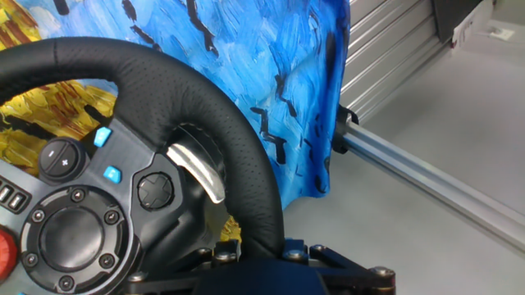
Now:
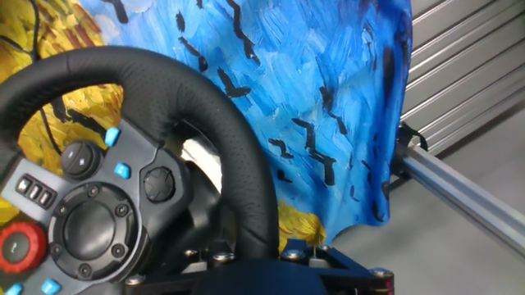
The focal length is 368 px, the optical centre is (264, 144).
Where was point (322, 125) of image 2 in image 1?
[274, 110]
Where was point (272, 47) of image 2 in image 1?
[230, 38]
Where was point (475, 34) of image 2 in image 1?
[391, 16]
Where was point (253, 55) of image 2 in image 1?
[212, 47]
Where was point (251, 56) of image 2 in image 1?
[210, 49]
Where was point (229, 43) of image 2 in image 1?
[186, 33]
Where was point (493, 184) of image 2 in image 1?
[399, 145]
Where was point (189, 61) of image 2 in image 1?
hidden
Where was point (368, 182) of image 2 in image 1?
[310, 158]
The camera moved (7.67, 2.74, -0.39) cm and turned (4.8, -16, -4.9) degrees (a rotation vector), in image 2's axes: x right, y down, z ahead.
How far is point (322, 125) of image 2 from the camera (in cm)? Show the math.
Match in image 1: (274, 110)
Lens distortion: small
Without the rotation = (274, 110) rotated by (-4.8, 16, 4.9) degrees = (382, 146)
Shift in x = 382 - 322 = 60 px
Pixels from centre = 382 - 264 = 118 px
Depth = (focal length * move right - pixels from centre * move ahead) / shift = (368 * 7.67 - 118 * (-0.39)) / 60 = (2822.56 - (-46.02)) / 60 = 2868.58 / 60 = 47.8 cm
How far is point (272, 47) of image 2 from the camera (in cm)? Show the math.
Match in image 1: (230, 38)
Lens distortion: small
Without the rotation = (230, 38) rotated by (-4.8, 16, 4.9) degrees = (341, 71)
Shift in x = 341 - 272 = 69 px
Pixels from centre = 341 - 264 = 77 px
Depth = (focal length * move right - pixels from centre * move ahead) / shift = (368 * 7.67 - 77 * (-0.39)) / 69 = (2822.56 - (-30.03)) / 69 = 2852.59 / 69 = 41.3 cm
